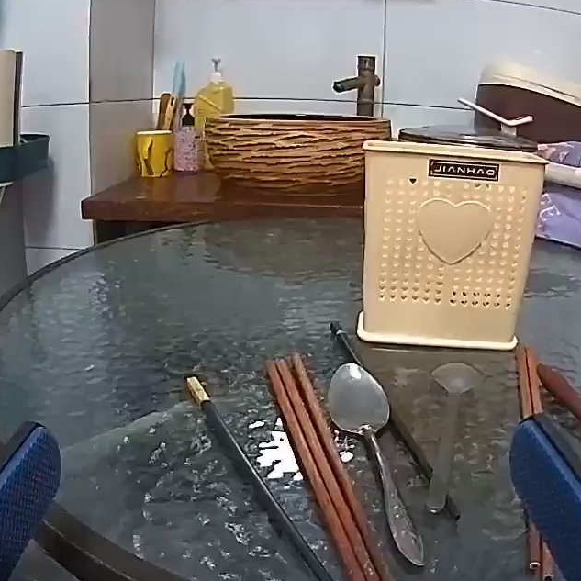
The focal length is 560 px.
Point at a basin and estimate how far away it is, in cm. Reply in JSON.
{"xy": [297, 149], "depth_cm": 99.3}
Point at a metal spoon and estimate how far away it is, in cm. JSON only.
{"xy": [366, 419], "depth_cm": 32.7}
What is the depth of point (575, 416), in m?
0.325
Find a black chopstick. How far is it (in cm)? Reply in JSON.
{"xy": [270, 502], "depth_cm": 26.1}
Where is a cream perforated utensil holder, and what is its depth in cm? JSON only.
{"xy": [451, 245], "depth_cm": 41.4}
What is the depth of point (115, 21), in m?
1.100
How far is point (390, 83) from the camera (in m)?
1.356
